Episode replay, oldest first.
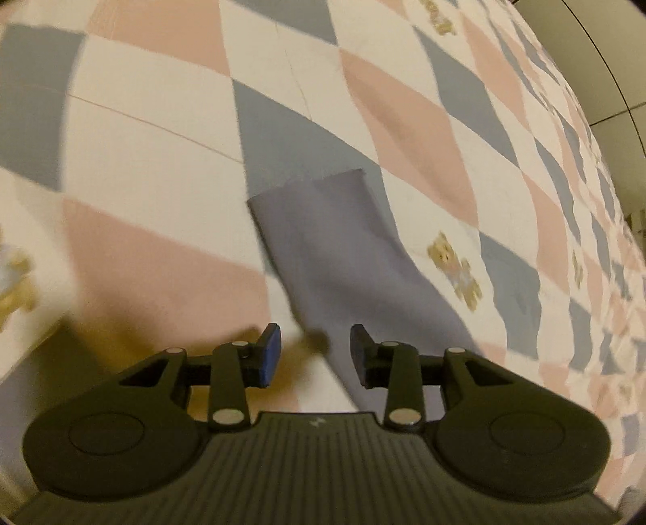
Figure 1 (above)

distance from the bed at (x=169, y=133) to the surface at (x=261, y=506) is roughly 196 mm
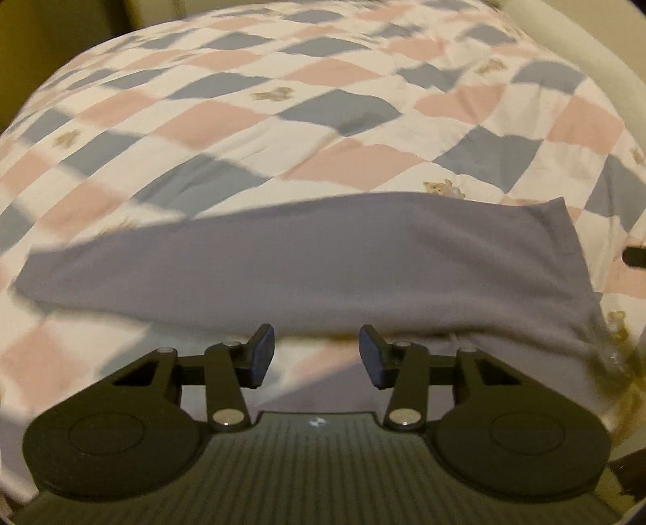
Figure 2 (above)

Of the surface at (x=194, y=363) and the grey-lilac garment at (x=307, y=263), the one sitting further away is the grey-lilac garment at (x=307, y=263).
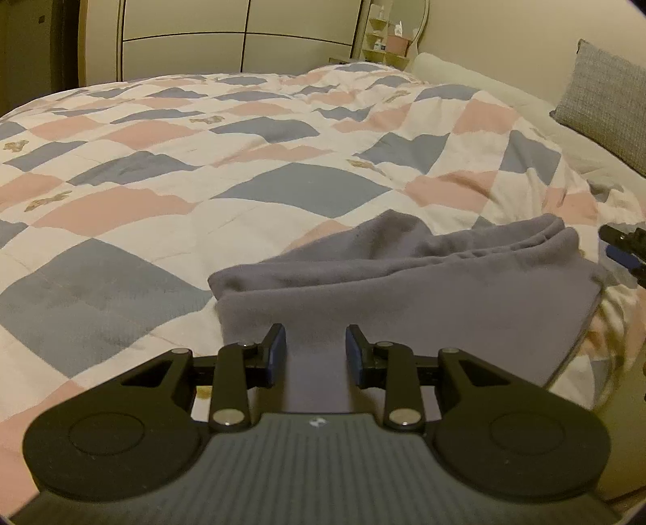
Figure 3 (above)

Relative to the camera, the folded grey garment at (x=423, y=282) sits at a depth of 207 mm.
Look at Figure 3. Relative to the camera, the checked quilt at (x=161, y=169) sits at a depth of 386 mm.
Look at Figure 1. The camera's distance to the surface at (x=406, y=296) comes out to 226 mm.
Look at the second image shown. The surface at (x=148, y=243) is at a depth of 353 mm.
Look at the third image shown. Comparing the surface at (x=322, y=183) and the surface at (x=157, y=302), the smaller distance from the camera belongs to the surface at (x=157, y=302).
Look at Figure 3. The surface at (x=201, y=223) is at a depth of 285 mm.
